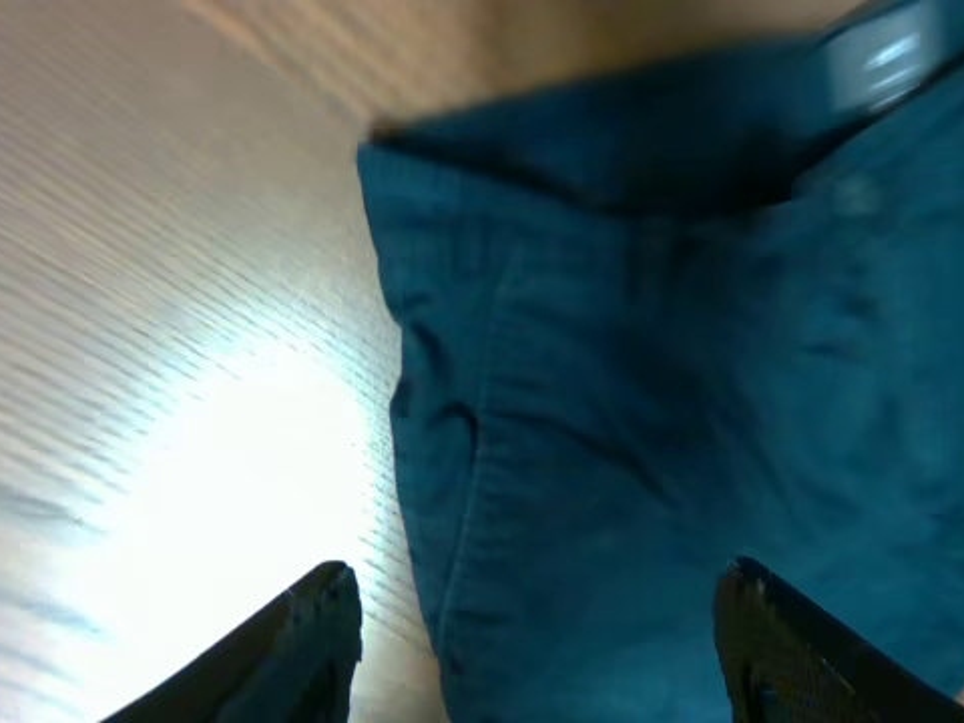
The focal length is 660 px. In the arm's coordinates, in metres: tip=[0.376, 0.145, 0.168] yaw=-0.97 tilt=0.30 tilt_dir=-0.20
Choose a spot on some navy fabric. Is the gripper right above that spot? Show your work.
Navy fabric: at (790, 348)
Spot straight below the gripper: (441, 338)
Gap right in the picture ≈ 0.158 m
Gap up in the picture ≈ -0.009 m
Picture right, in the arm's axes = (cos(yaw), sin(yaw)) = (cos(-0.97), sin(-0.97)) = (0.565, -0.825)
Picture up, in the arm's axes = (-sin(yaw), cos(yaw)) = (0.825, 0.565)
Move = gap right * picture right + gap up * picture up = 0.158 * (0.565, -0.825) + (-0.009) * (0.825, 0.565) = (0.082, -0.135) m
New position = tip + move = (0.376, 0.145) + (0.082, -0.135) = (0.458, 0.010) m
Distance to move = sqrt(0.082^2 + (-0.135)^2) = 0.158 m
Lined up (within 0.02 m)? 0.158 >= 0.02, so no
